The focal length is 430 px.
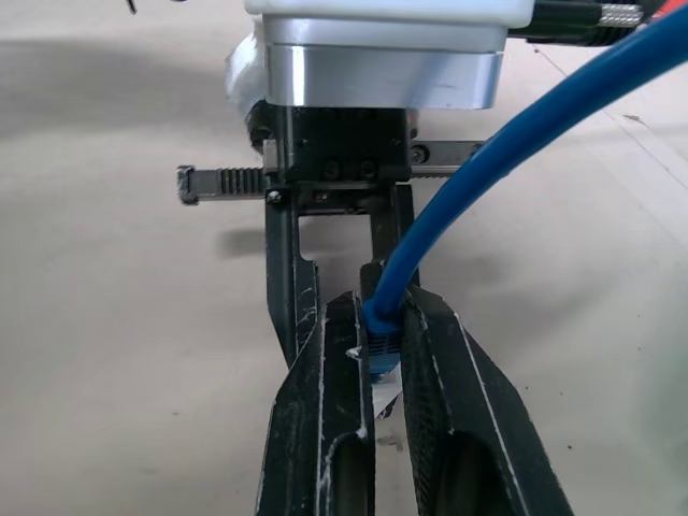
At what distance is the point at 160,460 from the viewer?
0.120m

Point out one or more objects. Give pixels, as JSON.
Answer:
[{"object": "blue cable", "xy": [505, 161]}]

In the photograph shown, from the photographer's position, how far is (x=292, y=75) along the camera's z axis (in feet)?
0.271

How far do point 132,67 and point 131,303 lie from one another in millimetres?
143

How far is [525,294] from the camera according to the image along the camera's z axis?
0.169 m

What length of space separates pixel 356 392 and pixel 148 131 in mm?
175

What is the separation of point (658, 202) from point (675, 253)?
3.3 cm

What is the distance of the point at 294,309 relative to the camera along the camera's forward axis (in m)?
0.124

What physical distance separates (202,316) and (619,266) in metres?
0.174

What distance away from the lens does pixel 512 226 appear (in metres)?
0.187

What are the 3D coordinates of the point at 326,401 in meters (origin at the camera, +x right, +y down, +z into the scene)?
(-0.002, 0.021, 0.062)

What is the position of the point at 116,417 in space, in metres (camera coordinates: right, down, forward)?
(-0.066, 0.048, 0.125)

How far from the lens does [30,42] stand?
22.2cm

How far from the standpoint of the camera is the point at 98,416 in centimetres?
12.5

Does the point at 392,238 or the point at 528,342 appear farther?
the point at 528,342

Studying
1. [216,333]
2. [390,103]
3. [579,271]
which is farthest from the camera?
[579,271]

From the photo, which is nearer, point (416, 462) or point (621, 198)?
point (416, 462)

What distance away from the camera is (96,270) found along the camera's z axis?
150mm
